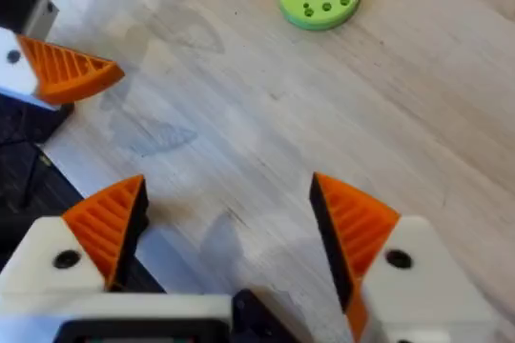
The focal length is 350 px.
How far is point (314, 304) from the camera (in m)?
0.357
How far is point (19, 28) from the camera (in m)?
0.263
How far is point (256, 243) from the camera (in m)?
0.375
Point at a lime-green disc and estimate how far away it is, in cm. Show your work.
Location: (316, 14)
Edges: (285, 15), (351, 15)
Span in the image = 351 - 285 = 66 px
Actual span ≈ 7.0 cm
Distance = focal length * actual span / span in the image = 350 * 7.0 / 66 = 37.1 cm
